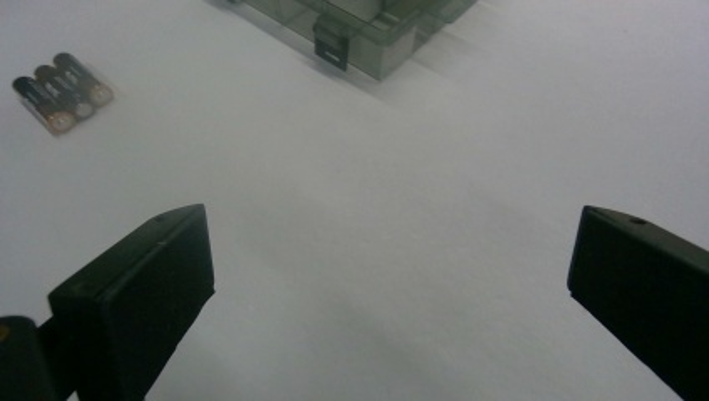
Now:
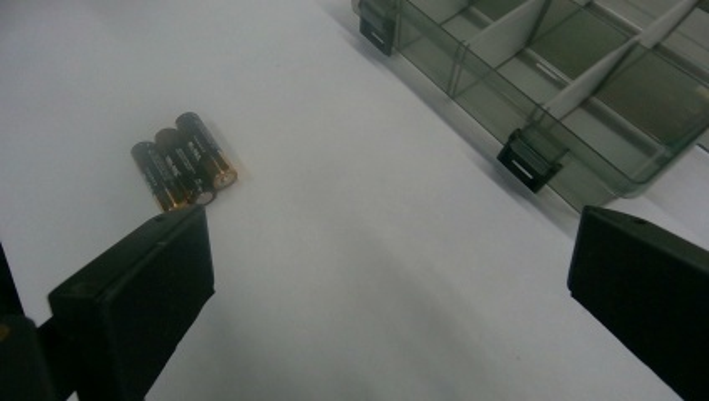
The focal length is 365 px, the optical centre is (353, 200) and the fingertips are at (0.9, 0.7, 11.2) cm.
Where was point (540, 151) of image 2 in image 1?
[331, 31]
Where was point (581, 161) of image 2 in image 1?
[352, 28]
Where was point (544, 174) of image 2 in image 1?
[341, 49]
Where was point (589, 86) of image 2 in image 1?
out of view
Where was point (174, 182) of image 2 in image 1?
[54, 100]
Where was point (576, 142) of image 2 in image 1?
[346, 15]
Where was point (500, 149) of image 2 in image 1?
[314, 46]
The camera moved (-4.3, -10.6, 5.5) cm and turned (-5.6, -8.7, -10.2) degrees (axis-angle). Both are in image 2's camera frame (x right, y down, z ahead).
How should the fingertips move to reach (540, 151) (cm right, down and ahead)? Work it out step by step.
In image 1: (331, 31)
Lens distortion: small
Corrected for the turn = (331, 31) rotated by (5.6, 8.7, 10.2) degrees = (422, -12)
Shift in y = -12 − 151 = -163 px
Pixels from centre = -12 − 200 = -212 px
Depth = (focal length × move down − pixels from centre × move ahead) / shift = (365 × (-10.6) − (-212) × 5.5) / (-163) = (-3869 − (-1166)) / (-163) = -2703 / (-163) = 16.6 cm
Right of the camera = (x − centre x) × depth / focal length = (540 − 353) × 16.6 / 365 = 8.5 cm
Down from the camera = (y − centre y) × depth / focal length = (151 − 200) × 16.6 / 365 = -2.2 cm
Offset = (right, down, depth) − fingertips = (8.5, -2.2, 16.6) − (0.9, 0.7, 11.2) = (7.6, -2.9, 5.4) cm
Between the fingers? no
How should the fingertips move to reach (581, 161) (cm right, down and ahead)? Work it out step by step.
In image 1: (352, 28)
Lens distortion: small
Corrected for the turn = (352, 28) rotated by (5.6, 8.7, 10.2) degrees = (445, -14)
Shift in y = -14 − 161 = -175 px
Pixels from centre = -14 − 200 = -214 px
Depth = (focal length × move down − pixels from centre × move ahead) / shift = (365 × (-10.6) − (-214) × 5.5) / (-175) = (-3869 − (-1177)) / (-175) = -2692 / (-175) = 15.4 cm
Right of the camera = (x − centre x) × depth / focal length = (581 − 353) × 15.4 / 365 = 9.6 cm
Down from the camera = (y − centre y) × depth / focal length = (161 − 200) × 15.4 / 365 = -1.6 cm
Offset = (right, down, depth) − fingertips = (9.6, -1.6, 15.4) − (0.9, 0.7, 11.2) = (8.7, -2.3, 4.2) cm
Between the fingers? no
